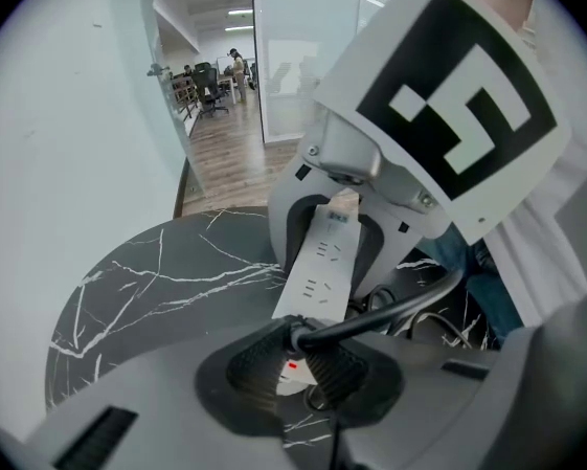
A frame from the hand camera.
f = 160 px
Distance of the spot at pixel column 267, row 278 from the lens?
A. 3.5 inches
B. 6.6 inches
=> B
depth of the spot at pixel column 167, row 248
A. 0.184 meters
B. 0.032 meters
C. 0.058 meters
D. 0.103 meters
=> A
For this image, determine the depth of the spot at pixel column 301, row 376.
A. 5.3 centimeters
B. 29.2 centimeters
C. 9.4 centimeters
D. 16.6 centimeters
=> C
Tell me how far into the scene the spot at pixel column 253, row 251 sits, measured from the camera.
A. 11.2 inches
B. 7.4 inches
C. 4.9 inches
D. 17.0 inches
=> B
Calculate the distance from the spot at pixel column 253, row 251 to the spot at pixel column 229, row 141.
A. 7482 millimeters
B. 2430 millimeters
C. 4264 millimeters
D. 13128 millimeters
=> B
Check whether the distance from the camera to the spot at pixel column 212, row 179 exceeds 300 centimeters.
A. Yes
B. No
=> B
